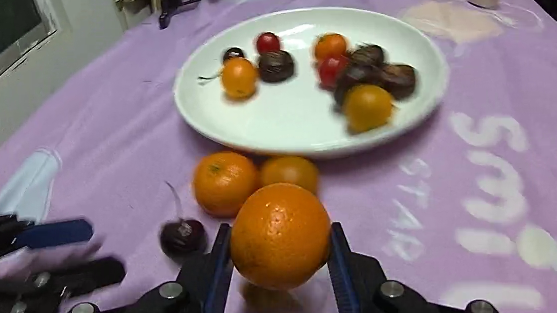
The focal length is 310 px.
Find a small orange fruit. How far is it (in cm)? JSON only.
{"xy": [282, 226], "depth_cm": 10.4}
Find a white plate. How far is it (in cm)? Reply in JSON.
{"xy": [291, 116], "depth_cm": 26.0}
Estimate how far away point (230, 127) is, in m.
0.260
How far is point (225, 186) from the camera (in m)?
0.186
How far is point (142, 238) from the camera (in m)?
0.198
